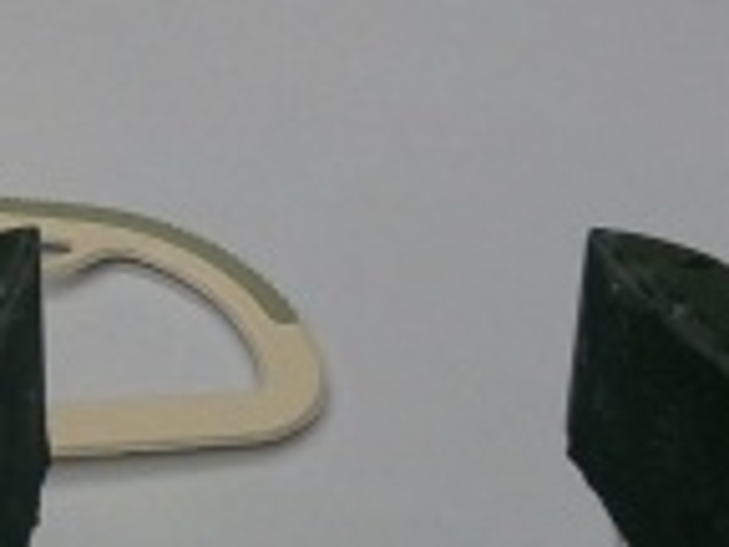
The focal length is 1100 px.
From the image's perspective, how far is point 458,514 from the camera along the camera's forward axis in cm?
20.7

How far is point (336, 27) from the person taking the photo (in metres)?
0.332

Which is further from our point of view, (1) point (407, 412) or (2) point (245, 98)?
(2) point (245, 98)

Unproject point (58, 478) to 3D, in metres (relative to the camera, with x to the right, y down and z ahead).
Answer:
(-0.058, 0.039, 0.204)

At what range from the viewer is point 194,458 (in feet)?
0.689

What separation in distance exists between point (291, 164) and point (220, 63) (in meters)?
0.052

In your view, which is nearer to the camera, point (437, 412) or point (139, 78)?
point (437, 412)

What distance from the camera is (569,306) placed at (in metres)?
0.251

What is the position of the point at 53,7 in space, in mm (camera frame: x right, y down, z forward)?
(-97, -82, 330)

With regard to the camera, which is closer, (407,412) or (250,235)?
(407,412)

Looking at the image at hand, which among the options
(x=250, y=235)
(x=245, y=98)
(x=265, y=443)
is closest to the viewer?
(x=265, y=443)

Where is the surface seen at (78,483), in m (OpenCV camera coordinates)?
(-0.054, 0.040, 0.203)

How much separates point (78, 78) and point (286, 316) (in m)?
0.110

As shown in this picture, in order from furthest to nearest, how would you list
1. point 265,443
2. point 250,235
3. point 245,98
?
1. point 245,98
2. point 250,235
3. point 265,443

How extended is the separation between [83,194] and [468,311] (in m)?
0.097

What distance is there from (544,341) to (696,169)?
0.079 metres

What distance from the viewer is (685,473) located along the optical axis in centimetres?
8.6

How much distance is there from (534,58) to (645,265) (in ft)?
0.790

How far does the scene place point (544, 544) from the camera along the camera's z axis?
204 millimetres

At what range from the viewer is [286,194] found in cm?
27.1

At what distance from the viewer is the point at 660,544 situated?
91mm

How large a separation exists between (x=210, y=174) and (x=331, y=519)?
4.14 inches

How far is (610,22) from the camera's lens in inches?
13.53
